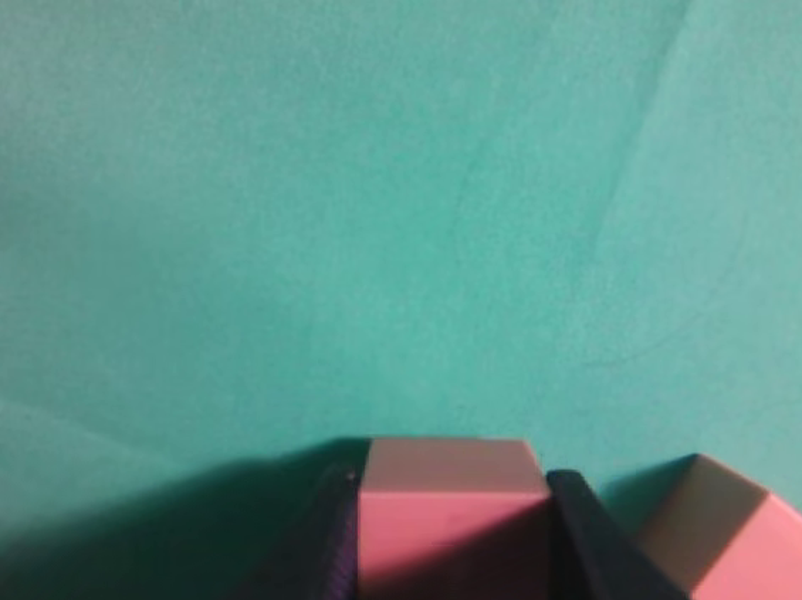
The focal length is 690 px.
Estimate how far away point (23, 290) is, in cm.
14.3
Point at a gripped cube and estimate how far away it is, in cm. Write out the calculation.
Location: (452, 573)
Edges: (359, 555), (547, 555)
Span in the image = 547 - 359 = 188 px
True span ≈ 2.9 cm
Depth = focal length × true span / span in the image = 690 × 2.9 / 188 = 10.6 cm
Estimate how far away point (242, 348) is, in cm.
14.6
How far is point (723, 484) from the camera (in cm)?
13.9
